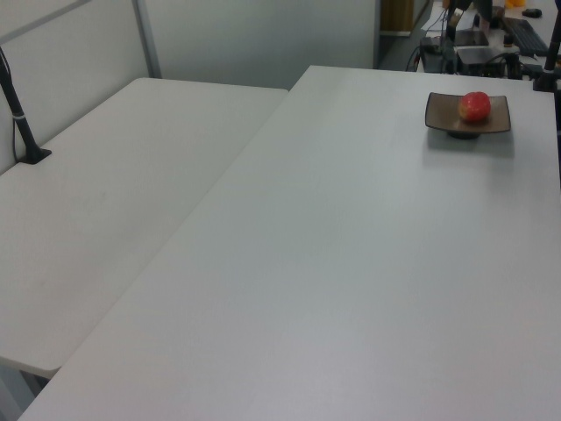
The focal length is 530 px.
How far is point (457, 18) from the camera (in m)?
1.143
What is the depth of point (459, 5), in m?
1.117
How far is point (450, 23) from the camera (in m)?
1.151
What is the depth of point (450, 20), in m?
1.152
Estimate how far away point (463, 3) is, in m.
1.113
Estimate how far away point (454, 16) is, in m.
1.142
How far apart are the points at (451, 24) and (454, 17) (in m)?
0.017
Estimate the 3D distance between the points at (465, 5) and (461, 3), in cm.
0.8
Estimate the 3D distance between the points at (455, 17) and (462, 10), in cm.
2.1
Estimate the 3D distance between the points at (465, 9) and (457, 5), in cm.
1.8
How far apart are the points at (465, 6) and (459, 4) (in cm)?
1.3
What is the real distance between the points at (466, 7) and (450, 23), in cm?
4.9
